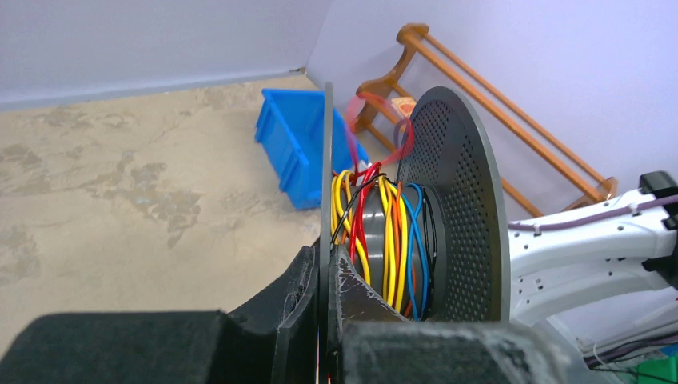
Query: The surface at (102, 255) is how far from the camera?
1. 947 mm
2. 472 mm
3. 1900 mm
4. 235 mm
Result: 2
Query: At what distance from the camera does the surface at (563, 160) appear?
1. 933 mm
2. 660 mm
Result: 2
Query: Which object, the surface at (442, 267) or the surface at (597, 313), has more distance to the camera?
1. the surface at (442, 267)
2. the surface at (597, 313)
Result: 2
